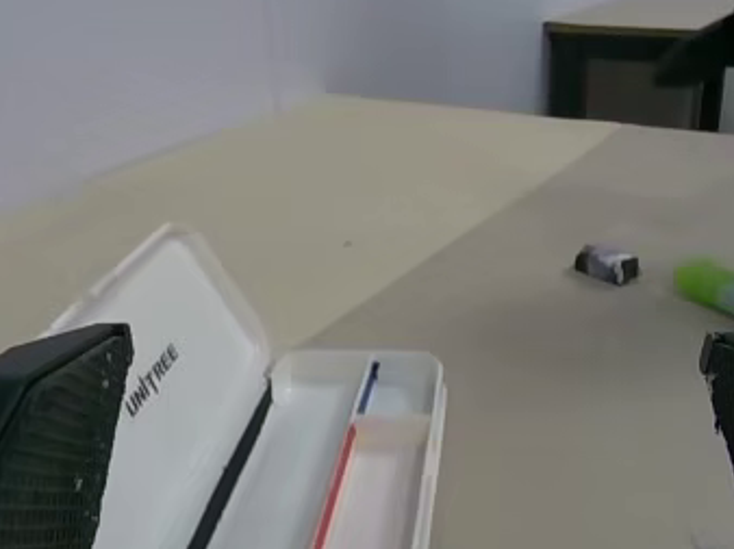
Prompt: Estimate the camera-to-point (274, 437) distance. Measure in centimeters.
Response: 38 centimeters

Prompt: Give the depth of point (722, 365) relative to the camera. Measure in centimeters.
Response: 10 centimeters

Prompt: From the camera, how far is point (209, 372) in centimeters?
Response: 36 centimeters

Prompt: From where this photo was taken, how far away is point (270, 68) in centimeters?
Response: 96 centimeters

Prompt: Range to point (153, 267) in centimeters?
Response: 35 centimeters

